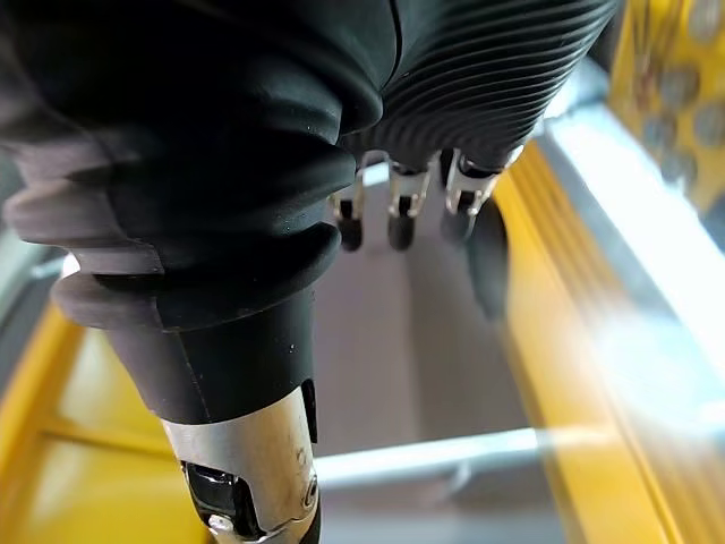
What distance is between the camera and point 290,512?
84mm

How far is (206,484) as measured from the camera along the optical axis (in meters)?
0.074

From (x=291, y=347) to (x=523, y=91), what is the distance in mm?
92

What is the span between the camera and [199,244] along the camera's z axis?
5.6cm

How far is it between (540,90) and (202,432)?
0.121 m

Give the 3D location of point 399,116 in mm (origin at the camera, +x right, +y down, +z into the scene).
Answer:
(14, -51, 102)

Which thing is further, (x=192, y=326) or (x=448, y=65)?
(x=448, y=65)

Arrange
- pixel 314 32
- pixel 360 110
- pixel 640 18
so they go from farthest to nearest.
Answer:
pixel 640 18 → pixel 360 110 → pixel 314 32

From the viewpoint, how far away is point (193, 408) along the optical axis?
6.8 cm

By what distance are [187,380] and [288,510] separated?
0.043 metres

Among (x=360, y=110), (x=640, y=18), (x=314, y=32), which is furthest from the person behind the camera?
(x=640, y=18)

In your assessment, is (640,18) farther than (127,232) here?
Yes

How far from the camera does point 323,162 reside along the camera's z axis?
0.208 feet

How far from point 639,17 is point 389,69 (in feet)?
3.484

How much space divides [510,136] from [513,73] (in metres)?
0.030

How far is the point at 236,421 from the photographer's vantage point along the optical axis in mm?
71

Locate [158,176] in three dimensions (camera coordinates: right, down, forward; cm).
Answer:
(-2.8, -1.6, 4.8)

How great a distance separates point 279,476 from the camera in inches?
3.12

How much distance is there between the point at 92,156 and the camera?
4.6cm

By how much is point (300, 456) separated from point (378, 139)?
0.323 feet

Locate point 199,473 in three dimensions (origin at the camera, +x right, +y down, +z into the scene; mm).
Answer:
(-33, 40, 73)

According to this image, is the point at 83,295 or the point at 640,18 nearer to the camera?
the point at 83,295

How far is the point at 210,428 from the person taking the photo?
0.230 feet
